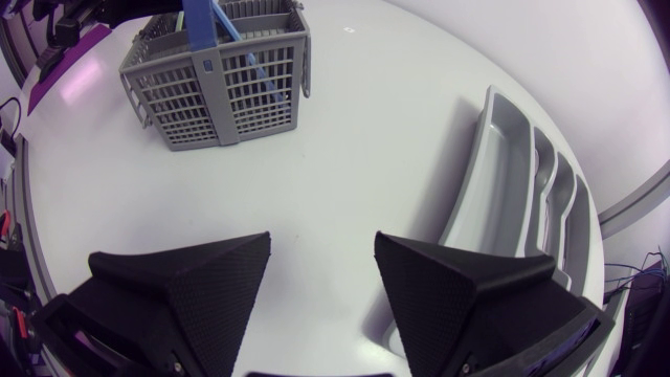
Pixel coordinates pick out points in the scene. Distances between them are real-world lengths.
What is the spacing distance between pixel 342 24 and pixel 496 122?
1.068ft

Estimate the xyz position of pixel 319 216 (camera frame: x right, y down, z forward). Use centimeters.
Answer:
(-0.5, 3.5, 21.0)

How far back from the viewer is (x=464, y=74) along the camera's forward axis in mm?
372

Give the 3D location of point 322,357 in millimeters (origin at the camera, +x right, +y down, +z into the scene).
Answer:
(-2, 146, 152)

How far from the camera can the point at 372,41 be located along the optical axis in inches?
14.51

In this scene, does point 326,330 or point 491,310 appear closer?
point 491,310

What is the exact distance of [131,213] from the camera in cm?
18.1

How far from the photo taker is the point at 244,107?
192 mm

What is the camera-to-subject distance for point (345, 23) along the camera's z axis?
1.288ft

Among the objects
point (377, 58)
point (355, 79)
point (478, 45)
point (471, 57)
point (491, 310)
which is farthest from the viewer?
point (478, 45)

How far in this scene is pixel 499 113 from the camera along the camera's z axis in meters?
0.284

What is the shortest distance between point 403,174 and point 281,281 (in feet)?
0.528

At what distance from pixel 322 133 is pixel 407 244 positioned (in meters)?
0.188

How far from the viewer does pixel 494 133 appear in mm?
301

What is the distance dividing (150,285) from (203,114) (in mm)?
182

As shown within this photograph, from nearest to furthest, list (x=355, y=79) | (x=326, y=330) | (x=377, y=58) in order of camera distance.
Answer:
(x=326, y=330)
(x=355, y=79)
(x=377, y=58)

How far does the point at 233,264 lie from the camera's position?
0.074 metres

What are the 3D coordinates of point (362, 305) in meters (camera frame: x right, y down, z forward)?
(0.031, 0.108, 0.177)

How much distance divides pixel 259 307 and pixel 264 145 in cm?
15.5

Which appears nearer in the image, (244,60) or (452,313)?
(452,313)

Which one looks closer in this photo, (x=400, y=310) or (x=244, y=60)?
(x=400, y=310)

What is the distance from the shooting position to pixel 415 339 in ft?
0.220

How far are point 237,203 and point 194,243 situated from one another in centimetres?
5.5
